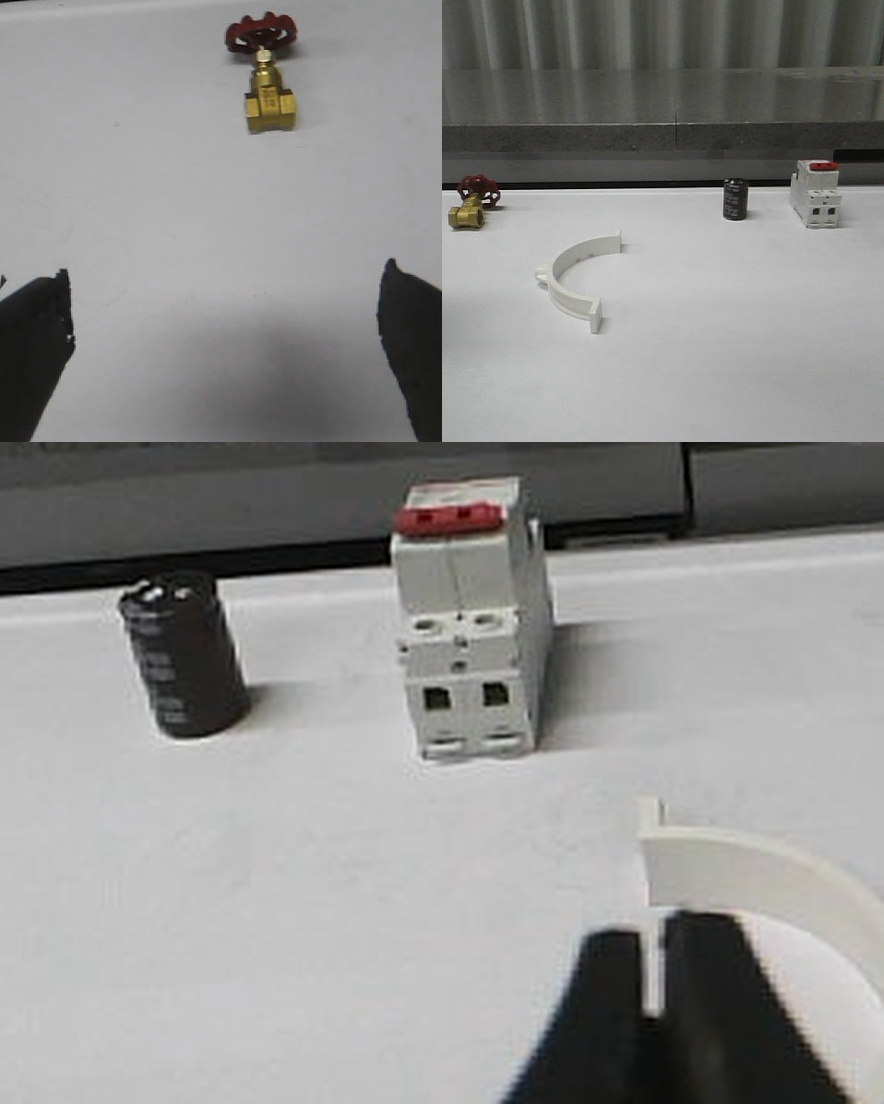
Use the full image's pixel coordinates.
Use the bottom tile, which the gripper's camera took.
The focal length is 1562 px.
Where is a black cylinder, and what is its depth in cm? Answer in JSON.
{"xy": [186, 656], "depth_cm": 48.8}
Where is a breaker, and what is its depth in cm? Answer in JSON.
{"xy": [472, 621], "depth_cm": 45.9}
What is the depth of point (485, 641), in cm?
45.3
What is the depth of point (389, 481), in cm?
59.2
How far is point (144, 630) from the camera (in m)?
0.483
